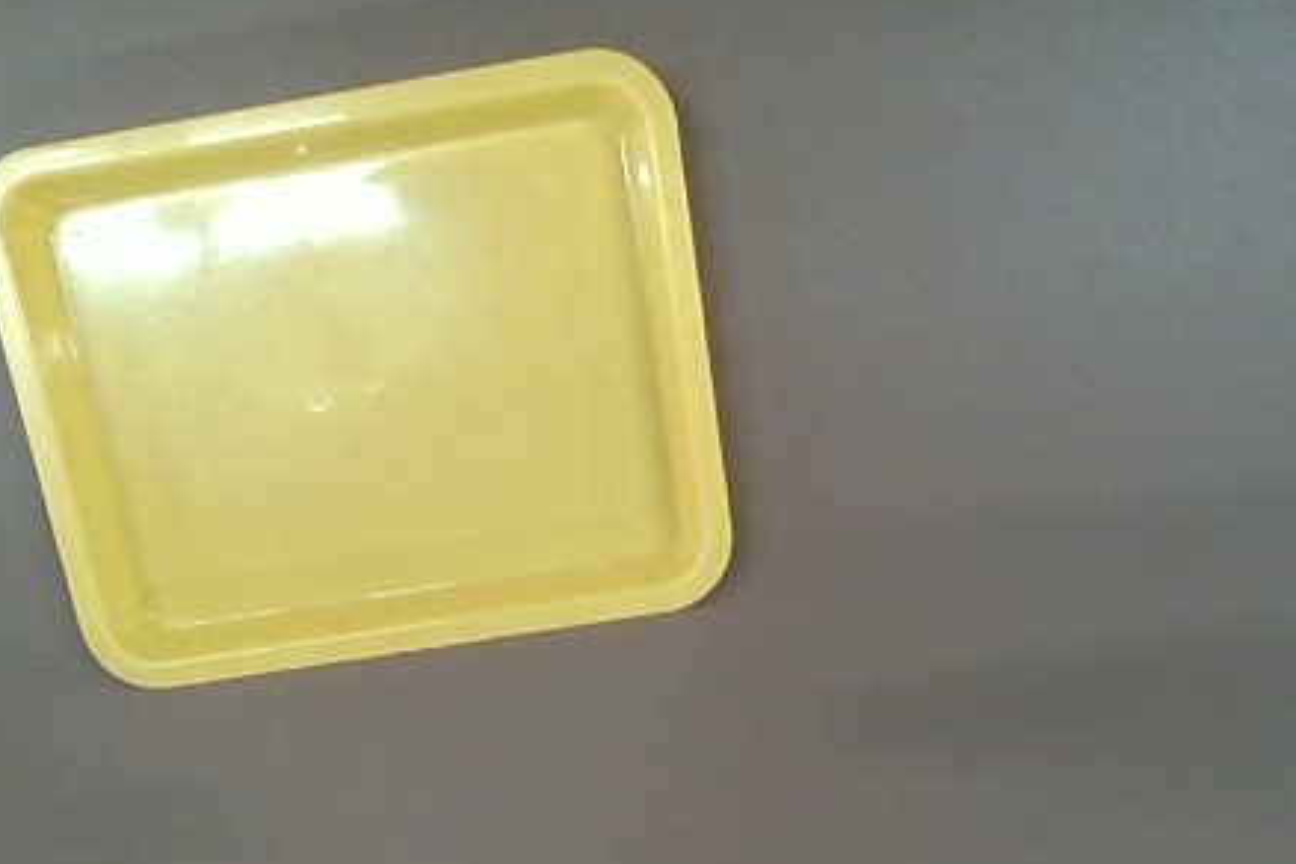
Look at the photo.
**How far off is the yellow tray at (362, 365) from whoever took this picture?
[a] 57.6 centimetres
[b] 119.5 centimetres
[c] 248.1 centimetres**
a

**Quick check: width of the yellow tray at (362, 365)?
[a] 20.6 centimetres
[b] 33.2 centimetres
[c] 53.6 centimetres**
b

